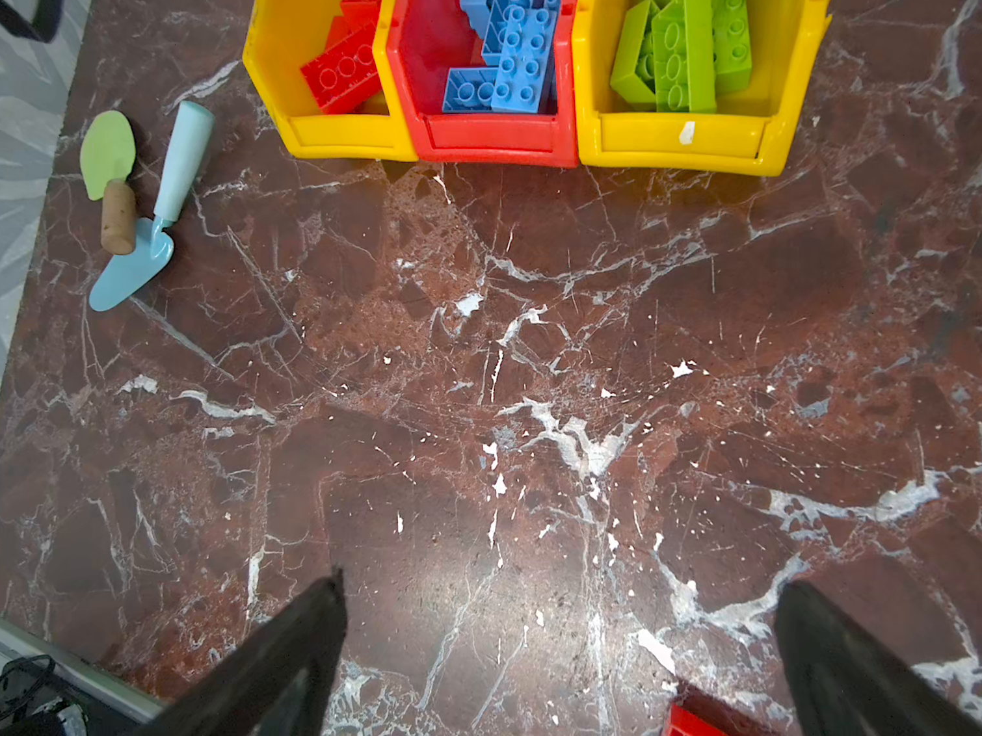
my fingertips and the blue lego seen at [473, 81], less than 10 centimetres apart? Nope.
